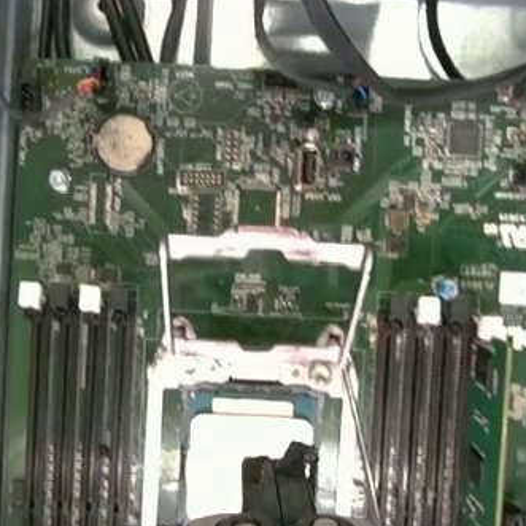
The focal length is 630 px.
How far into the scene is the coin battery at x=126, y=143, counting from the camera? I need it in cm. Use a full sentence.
The coin battery at x=126, y=143 appears at a camera distance of 22.4 centimetres.
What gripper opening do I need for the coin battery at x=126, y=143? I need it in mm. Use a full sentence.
The coin battery at x=126, y=143 is approximately 22 millimetres in width.
